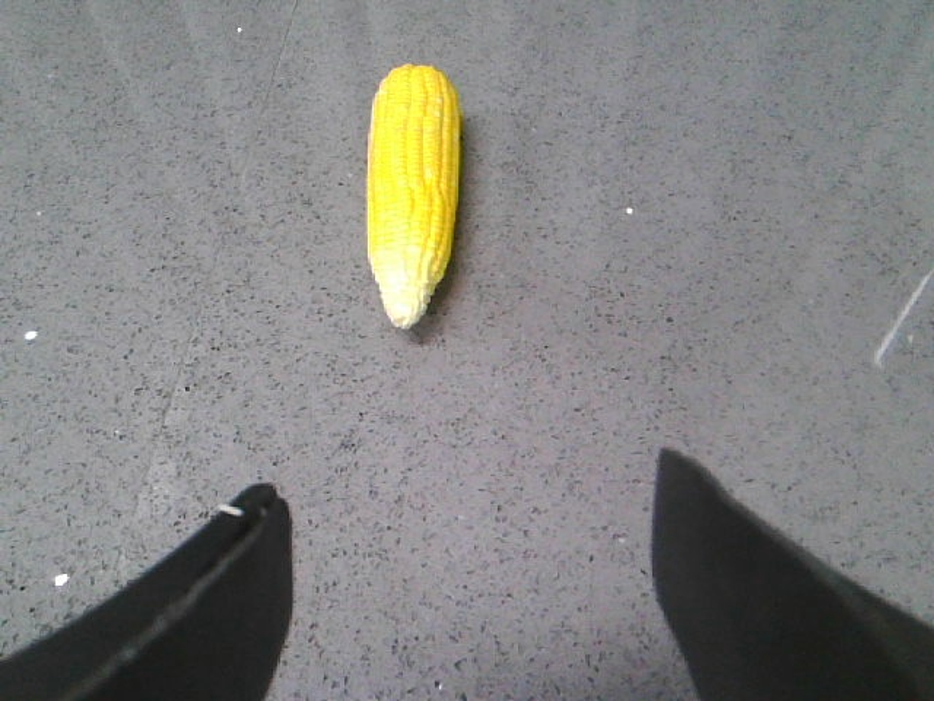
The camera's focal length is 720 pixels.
my fingertips and the corn, less than 60 centimetres apart?
Answer:
yes
